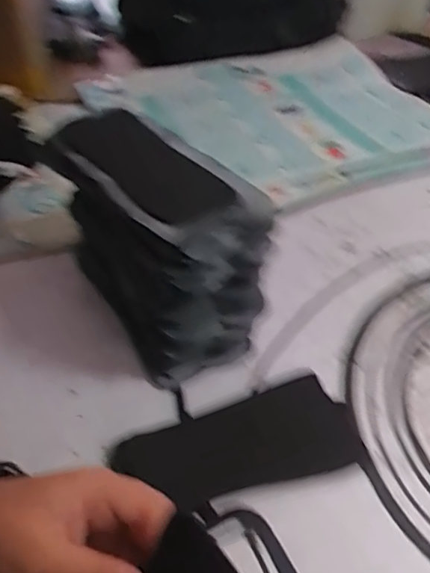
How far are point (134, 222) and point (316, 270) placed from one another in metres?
0.26

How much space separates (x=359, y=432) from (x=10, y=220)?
49.0 cm

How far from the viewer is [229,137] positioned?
905 mm

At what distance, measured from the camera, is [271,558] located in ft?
1.27

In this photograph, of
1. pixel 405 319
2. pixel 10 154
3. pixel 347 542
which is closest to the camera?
pixel 347 542

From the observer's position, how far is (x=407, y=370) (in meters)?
0.51

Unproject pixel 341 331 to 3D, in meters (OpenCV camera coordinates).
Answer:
(0.127, 0.045, 0.547)

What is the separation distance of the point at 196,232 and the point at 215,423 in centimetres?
16.8

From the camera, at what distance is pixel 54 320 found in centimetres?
57.9

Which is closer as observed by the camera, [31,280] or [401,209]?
[31,280]

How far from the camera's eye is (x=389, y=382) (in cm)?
50.1

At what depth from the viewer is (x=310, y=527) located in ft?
1.32

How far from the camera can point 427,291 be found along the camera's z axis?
59.2 centimetres

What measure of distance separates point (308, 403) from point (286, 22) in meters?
0.85

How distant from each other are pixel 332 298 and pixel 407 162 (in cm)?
32.0

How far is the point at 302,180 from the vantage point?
743 mm

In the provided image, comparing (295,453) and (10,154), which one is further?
(10,154)

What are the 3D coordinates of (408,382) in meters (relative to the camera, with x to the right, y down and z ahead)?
(0.177, 0.088, 0.498)

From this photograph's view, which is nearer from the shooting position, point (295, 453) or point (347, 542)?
point (347, 542)

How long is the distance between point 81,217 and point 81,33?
85.7cm

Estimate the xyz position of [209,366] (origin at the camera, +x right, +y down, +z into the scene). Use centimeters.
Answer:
(-0.6, 7.6, 51.4)

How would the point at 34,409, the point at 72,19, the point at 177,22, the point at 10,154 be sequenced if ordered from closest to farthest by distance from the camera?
the point at 34,409 → the point at 10,154 → the point at 177,22 → the point at 72,19

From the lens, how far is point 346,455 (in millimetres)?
440
